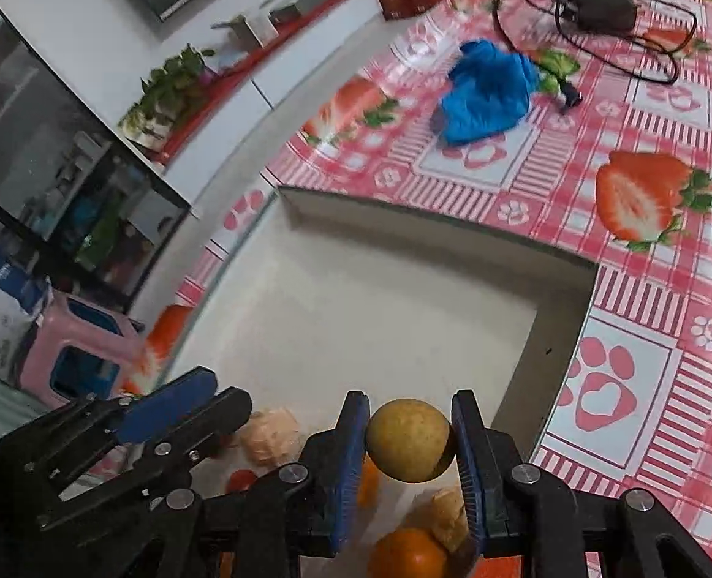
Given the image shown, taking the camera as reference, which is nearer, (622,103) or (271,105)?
(622,103)

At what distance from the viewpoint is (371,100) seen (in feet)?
0.995

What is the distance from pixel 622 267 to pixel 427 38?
11.81 inches

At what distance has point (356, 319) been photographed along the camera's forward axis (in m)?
0.211

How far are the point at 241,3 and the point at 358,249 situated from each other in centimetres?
187.1

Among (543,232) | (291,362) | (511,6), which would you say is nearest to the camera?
(543,232)

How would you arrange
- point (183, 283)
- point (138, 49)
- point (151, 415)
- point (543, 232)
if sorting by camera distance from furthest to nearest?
point (138, 49), point (183, 283), point (543, 232), point (151, 415)

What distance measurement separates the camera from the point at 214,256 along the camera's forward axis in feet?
0.865

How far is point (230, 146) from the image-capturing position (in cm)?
144.4

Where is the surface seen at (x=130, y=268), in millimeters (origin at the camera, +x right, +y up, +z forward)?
(-904, 88, 1312)

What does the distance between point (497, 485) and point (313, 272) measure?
0.618 ft

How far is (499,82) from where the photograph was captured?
0.783 feet

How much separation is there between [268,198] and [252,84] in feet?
4.745

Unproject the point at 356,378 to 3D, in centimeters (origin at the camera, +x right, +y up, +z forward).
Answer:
(0.0, -4.7, 19.4)

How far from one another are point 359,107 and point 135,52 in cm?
153.0

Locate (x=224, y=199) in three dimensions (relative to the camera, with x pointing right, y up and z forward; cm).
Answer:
(-52.3, 35.1, 139.9)

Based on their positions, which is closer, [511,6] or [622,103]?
[622,103]

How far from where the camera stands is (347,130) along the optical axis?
0.296 metres

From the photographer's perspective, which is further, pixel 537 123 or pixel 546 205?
pixel 537 123

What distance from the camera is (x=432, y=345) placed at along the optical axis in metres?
0.184

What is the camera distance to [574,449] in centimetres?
13.3

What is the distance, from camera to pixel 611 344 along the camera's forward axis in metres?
0.145

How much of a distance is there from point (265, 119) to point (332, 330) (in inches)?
61.68
